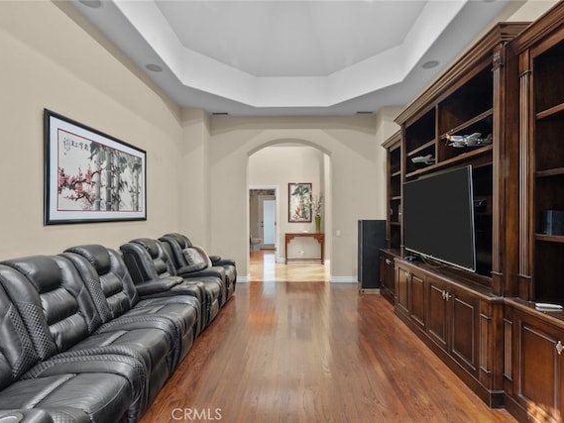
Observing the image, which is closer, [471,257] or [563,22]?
[563,22]

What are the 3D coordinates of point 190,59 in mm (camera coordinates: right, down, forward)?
(-1400, -2335, 5053)

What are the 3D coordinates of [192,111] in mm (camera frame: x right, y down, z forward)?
(-1665, -1874, 6141)

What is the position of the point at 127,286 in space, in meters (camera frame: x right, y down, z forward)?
(-1.51, 0.74, 3.22)

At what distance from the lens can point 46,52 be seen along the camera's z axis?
2829mm

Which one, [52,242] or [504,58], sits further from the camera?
[52,242]

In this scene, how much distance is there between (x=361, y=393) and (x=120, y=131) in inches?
150

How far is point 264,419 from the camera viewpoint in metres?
2.24

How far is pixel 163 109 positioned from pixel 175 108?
0.58m

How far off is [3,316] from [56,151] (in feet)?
5.33

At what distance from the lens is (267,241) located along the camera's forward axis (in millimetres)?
13898

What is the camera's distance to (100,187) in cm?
363

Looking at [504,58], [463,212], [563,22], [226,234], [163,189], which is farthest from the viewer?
[226,234]

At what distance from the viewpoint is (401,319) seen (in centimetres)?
421

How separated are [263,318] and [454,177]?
2.88 m

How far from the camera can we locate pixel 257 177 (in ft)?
32.6

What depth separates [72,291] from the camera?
2476 mm

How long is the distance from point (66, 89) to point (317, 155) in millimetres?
7387

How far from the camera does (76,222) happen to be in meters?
3.24

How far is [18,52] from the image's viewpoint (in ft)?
8.37

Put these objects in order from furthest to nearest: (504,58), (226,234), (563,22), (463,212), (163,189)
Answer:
(226,234)
(163,189)
(463,212)
(504,58)
(563,22)

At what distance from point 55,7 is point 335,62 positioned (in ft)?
12.4

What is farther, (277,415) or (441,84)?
(441,84)
